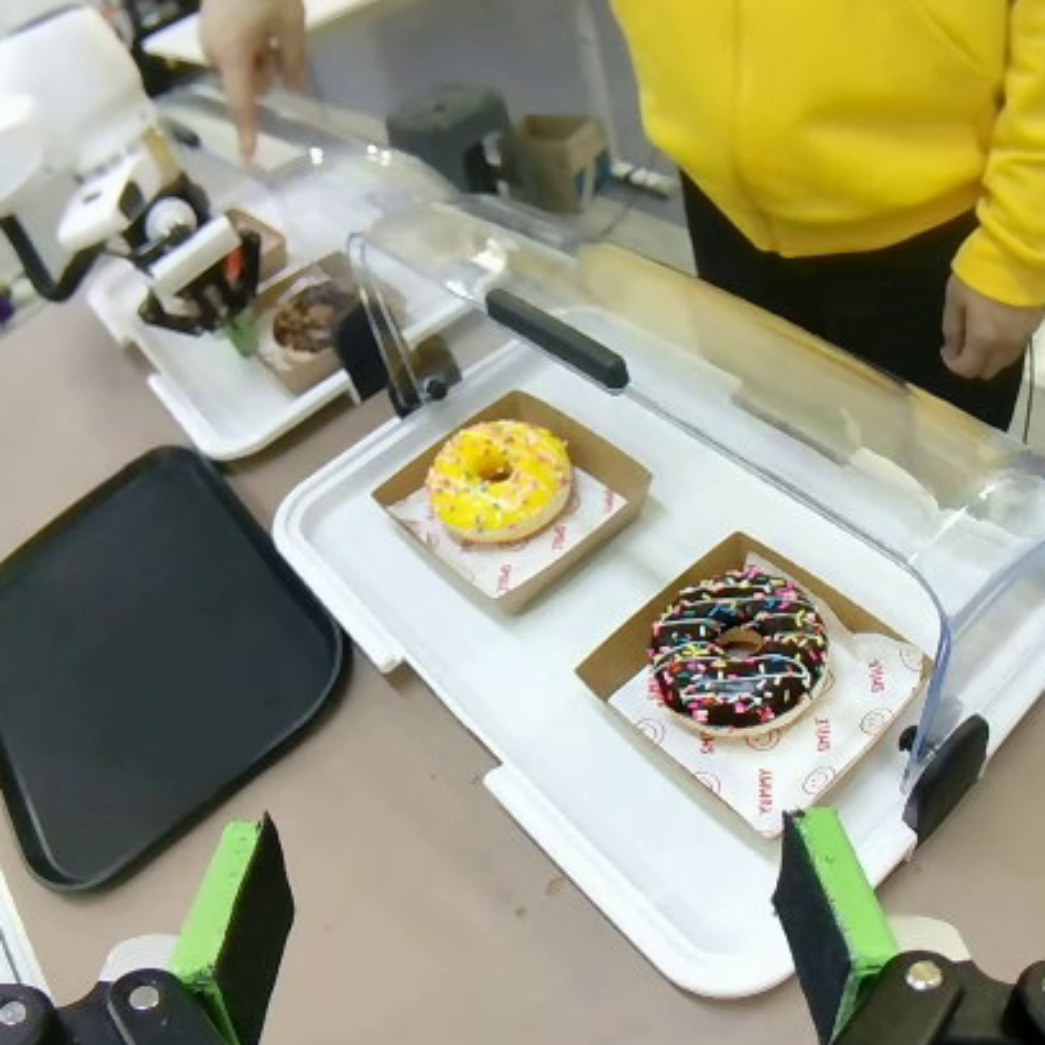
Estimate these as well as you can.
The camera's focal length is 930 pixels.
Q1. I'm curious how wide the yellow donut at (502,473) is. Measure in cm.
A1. 8.8 centimeters

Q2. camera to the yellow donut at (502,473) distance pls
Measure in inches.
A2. 23.0 inches

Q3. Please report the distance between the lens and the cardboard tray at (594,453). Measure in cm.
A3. 59.6 centimeters

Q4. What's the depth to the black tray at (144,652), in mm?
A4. 596 millimeters

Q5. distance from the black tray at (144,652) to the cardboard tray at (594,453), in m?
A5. 0.337 meters

